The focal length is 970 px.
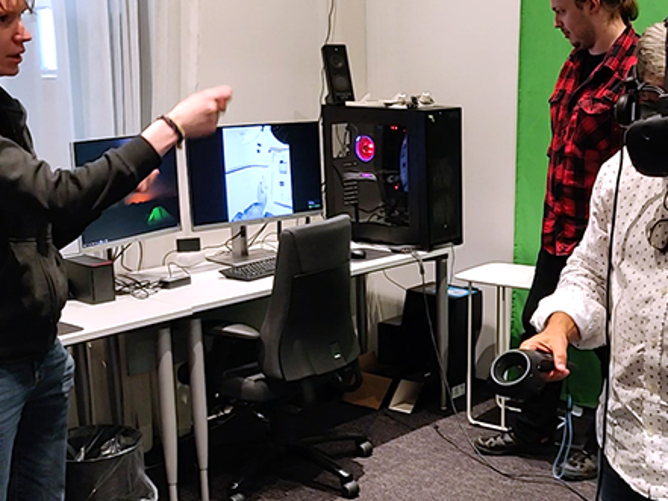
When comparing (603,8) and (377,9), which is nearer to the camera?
(603,8)

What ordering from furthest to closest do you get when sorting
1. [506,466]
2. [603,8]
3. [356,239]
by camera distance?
[356,239], [506,466], [603,8]

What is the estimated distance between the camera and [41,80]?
10.9ft

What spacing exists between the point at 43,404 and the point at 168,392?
1.16 metres

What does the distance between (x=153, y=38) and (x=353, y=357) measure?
1.39 meters

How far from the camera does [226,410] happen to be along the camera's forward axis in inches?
154

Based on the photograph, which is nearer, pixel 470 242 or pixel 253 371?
pixel 253 371

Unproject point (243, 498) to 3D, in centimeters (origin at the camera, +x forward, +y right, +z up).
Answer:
(318, -29, -81)

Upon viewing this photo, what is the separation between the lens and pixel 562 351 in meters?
1.47

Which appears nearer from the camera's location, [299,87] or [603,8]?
[603,8]

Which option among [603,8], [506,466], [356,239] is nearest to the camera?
[603,8]

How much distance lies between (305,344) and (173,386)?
0.43 meters

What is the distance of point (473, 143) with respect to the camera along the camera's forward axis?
13.9ft

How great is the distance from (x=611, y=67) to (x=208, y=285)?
1.50 metres

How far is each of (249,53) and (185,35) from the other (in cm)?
38

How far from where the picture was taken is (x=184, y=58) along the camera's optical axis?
3.75 meters

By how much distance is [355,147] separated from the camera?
398 cm

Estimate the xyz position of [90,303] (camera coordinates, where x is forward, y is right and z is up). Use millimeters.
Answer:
(3096, -744, -166)

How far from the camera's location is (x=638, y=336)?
58.0 inches

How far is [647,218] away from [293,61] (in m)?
2.94

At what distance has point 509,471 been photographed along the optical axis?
338 cm

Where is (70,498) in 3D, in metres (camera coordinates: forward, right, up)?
(2.87, -0.75, -0.72)

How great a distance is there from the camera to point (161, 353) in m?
3.05
